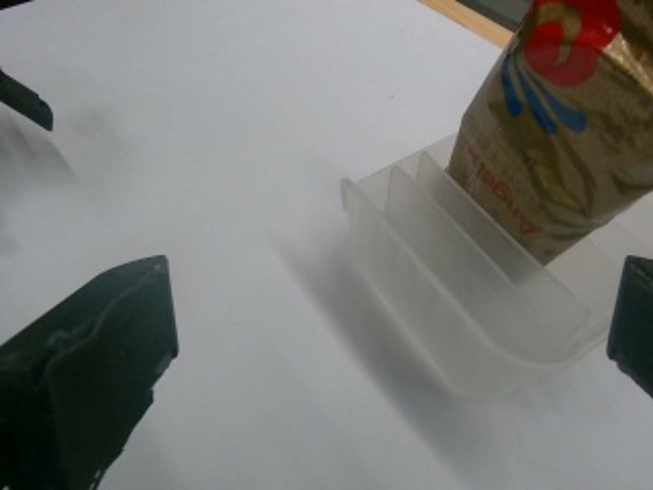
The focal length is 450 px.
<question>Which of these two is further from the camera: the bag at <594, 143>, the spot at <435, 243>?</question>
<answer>spot at <435, 243></answer>
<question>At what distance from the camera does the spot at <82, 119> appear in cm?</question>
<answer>37.9</answer>
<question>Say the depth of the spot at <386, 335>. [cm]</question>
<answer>26.7</answer>
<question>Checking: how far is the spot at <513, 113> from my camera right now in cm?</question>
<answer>18.2</answer>
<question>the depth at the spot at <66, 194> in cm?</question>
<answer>33.6</answer>
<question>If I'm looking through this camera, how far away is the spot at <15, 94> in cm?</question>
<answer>31.0</answer>
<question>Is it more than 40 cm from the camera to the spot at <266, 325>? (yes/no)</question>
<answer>no</answer>
